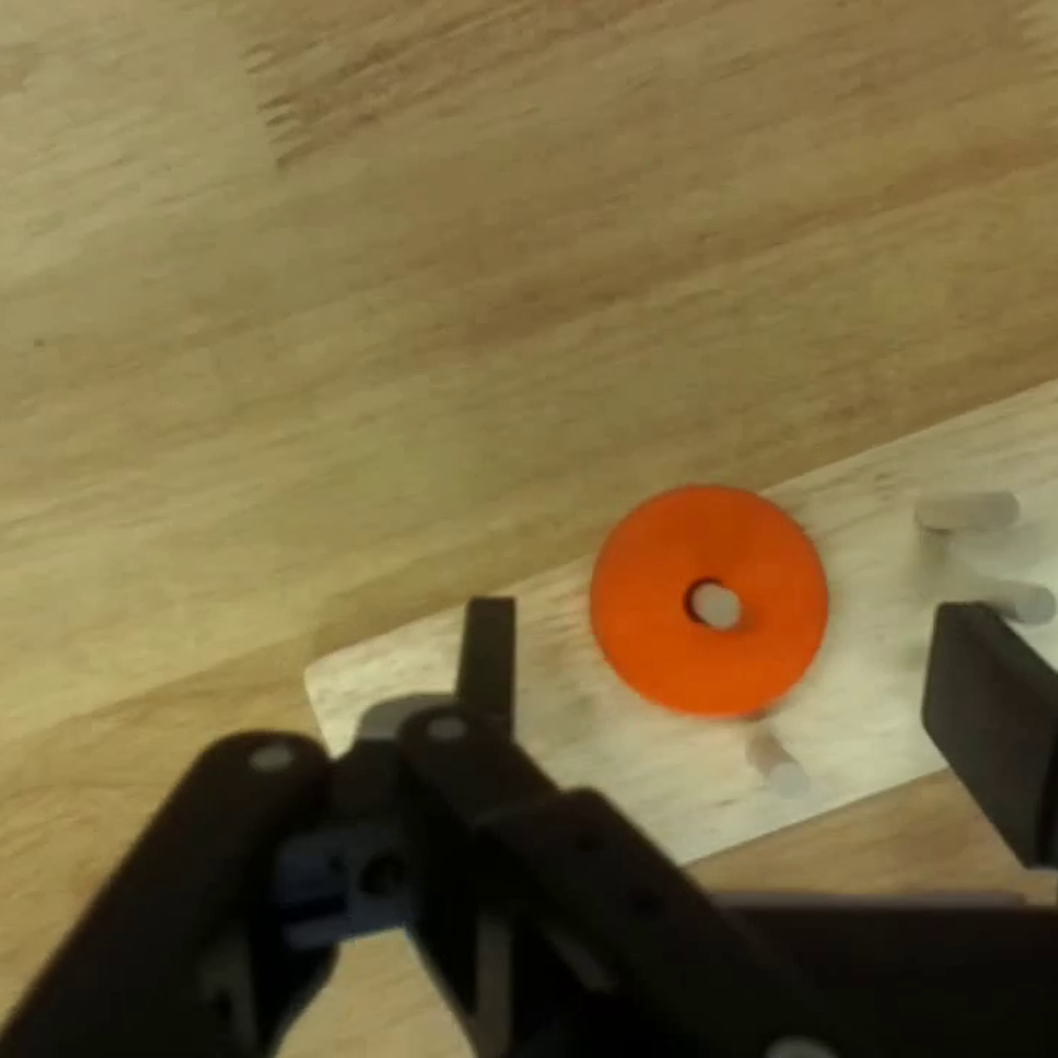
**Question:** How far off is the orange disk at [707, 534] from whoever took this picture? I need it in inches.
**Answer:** 7.1 inches.

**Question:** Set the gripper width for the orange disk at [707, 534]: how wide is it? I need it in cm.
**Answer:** 4.0 centimeters.

